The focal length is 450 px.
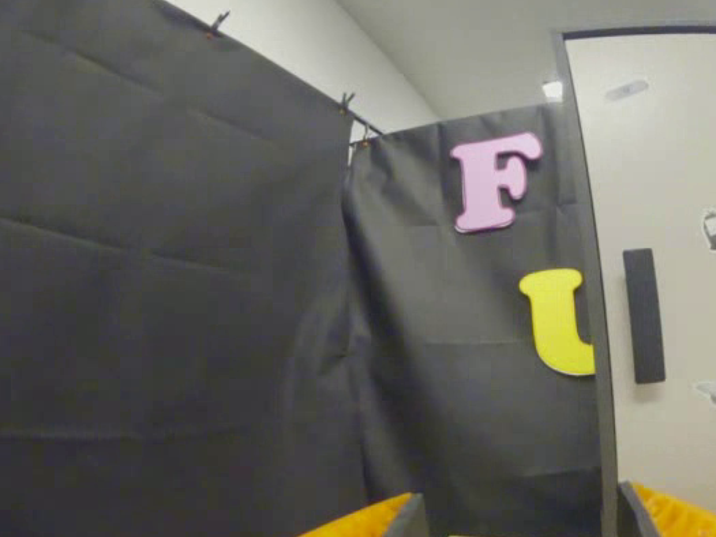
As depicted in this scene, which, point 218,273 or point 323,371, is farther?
point 323,371

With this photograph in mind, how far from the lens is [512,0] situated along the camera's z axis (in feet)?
6.787

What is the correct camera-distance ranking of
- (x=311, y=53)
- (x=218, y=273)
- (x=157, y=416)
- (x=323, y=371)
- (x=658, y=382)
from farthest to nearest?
(x=311, y=53)
(x=323, y=371)
(x=218, y=273)
(x=157, y=416)
(x=658, y=382)

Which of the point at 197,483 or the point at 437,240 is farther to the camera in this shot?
the point at 437,240

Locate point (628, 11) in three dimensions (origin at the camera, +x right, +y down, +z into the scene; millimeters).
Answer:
(1478, -1853, 1866)

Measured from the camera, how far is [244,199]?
1099mm

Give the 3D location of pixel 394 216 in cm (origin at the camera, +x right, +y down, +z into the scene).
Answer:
(11.5, -19.2, 140.4)

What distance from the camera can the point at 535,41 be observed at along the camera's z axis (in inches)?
94.61

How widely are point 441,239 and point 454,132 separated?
0.470m

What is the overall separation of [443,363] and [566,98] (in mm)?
855

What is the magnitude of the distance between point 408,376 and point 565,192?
0.766 meters

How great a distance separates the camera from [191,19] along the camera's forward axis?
37.51 inches

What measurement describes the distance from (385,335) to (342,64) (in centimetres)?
183.3

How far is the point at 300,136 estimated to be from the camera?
4.353 ft

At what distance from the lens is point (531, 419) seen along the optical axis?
0.973 metres

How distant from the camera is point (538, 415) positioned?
3.178 ft

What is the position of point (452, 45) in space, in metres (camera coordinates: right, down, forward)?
(0.524, -1.745, 2.613)

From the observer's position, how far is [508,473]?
956 mm

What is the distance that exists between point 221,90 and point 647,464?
1.256m

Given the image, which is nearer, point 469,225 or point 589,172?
point 589,172

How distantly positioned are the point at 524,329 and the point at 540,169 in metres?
0.579

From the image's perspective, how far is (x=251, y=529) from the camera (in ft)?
2.653

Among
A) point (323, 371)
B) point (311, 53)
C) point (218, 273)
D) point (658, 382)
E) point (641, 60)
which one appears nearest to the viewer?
point (658, 382)
